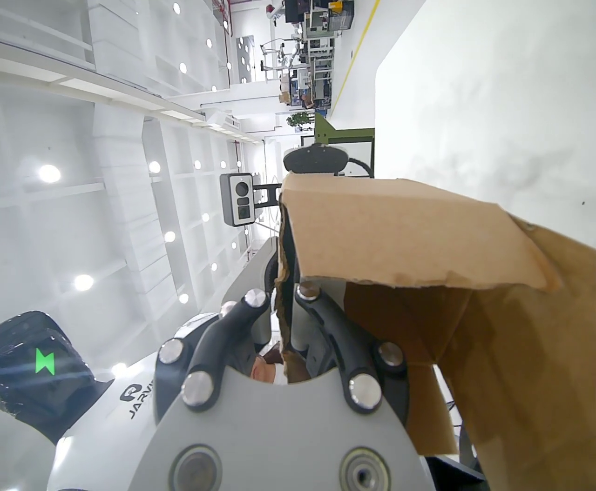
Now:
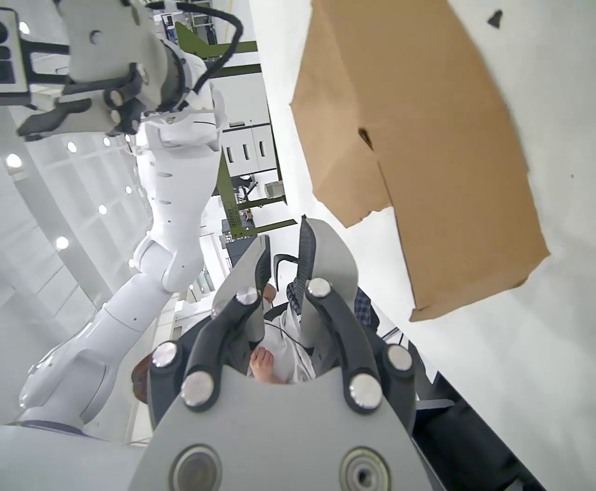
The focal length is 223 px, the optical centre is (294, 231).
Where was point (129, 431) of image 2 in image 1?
hidden
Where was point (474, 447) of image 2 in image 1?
out of view
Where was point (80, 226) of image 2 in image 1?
[187, 226]
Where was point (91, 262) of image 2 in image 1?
[186, 257]
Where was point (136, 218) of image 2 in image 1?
[227, 230]
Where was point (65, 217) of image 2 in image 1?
[179, 218]
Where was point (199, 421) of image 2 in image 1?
on the gripper
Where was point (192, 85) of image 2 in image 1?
hidden
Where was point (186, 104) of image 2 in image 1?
hidden
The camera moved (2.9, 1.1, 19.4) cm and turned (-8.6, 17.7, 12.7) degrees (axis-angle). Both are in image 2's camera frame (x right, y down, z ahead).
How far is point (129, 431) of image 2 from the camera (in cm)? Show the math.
Match in image 1: hidden, so can't triangulate
Depth ≈ 265.3 cm
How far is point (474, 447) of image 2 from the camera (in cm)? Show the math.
Match in image 1: out of view, so can't triangulate
Depth ≈ 40.6 cm
